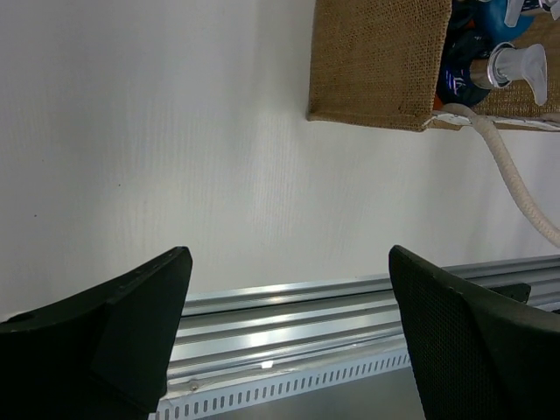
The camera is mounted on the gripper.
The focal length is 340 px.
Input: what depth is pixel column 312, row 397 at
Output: Pixel column 312, row 397 sits about 0.474 m away.
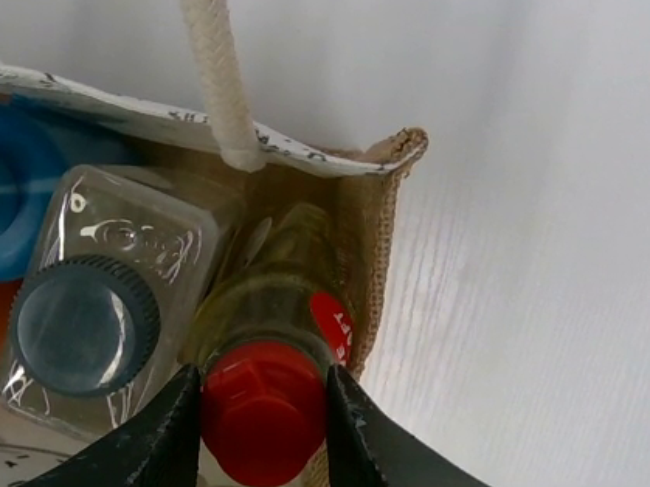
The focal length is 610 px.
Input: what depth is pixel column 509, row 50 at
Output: Pixel column 509, row 50 sits about 0.323 m away.
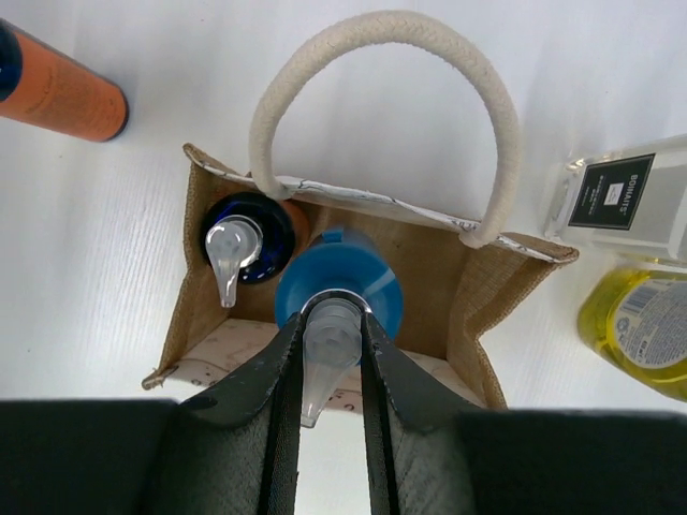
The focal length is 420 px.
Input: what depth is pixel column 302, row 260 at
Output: Pixel column 302, row 260 sits about 0.192 m away.
